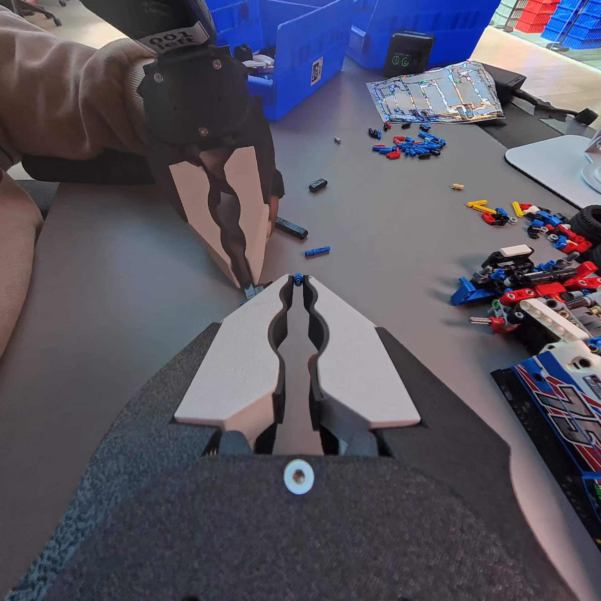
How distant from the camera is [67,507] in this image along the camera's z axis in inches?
5.36

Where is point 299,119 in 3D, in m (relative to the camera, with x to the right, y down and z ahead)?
(-0.002, -0.281, 0.391)

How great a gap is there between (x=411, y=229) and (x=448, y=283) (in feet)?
0.24

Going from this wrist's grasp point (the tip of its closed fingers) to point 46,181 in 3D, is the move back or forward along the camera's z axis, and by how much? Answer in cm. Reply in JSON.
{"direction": "forward", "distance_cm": 13.3}

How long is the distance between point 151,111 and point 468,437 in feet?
0.79

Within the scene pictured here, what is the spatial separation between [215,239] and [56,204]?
0.21 meters

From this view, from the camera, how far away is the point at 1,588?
119 mm

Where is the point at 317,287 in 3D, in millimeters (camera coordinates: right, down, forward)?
(8, -6, 120)

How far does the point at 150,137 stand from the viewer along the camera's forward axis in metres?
0.18

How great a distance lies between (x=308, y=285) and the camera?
0.12m

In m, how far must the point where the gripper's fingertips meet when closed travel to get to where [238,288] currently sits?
0.08

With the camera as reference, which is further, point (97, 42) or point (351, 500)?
point (97, 42)

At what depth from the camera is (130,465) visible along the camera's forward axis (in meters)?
0.06

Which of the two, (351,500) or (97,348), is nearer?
(351,500)

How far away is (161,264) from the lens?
229 millimetres

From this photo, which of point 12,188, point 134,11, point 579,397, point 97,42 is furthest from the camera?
point 97,42

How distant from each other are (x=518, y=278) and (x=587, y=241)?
129 mm

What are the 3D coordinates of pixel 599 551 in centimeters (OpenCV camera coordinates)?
(15.7, 13.1, 13.2)

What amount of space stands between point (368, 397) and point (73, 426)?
0.19 m

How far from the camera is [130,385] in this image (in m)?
0.17

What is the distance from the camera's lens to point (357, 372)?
0.08 m

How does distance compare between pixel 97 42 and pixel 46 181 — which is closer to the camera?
pixel 46 181

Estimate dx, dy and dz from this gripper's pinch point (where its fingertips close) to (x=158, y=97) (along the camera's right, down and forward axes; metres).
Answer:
(-0.096, -0.122, 0.018)

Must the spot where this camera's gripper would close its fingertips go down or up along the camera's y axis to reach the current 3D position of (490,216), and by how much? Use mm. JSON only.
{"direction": "up", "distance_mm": 75}

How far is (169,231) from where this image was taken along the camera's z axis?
25.2cm

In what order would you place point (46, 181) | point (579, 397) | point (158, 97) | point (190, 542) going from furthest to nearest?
point (46, 181)
point (158, 97)
point (579, 397)
point (190, 542)

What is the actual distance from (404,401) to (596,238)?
0.32 m
